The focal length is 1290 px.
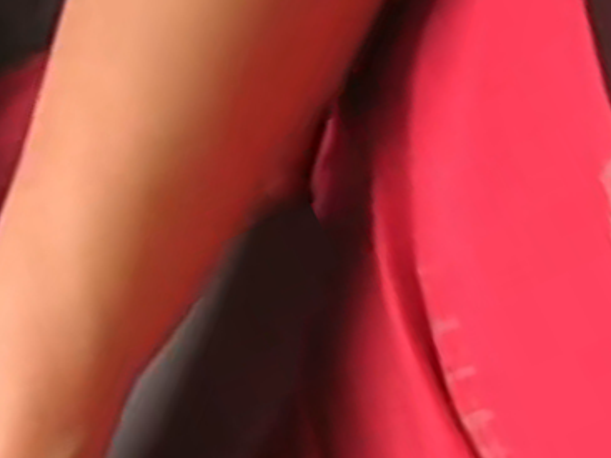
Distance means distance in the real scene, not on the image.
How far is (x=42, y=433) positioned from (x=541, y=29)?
135 mm

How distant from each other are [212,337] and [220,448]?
0.100ft

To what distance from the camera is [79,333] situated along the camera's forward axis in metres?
0.282

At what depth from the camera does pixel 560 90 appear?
0.868 ft

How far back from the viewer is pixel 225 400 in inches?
13.33

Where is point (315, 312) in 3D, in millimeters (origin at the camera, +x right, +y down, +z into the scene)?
(2, 22, 340)

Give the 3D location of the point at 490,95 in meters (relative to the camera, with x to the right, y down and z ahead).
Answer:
(0.040, -0.029, 0.289)

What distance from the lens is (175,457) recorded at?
0.334 meters

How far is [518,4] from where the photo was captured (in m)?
0.282

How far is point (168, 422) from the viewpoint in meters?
0.338

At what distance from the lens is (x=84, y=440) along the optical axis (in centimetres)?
27.7

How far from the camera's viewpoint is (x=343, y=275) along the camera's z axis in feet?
1.116

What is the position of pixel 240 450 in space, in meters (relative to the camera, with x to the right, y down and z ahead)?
(-0.017, 0.058, 0.334)

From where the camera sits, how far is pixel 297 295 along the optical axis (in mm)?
342
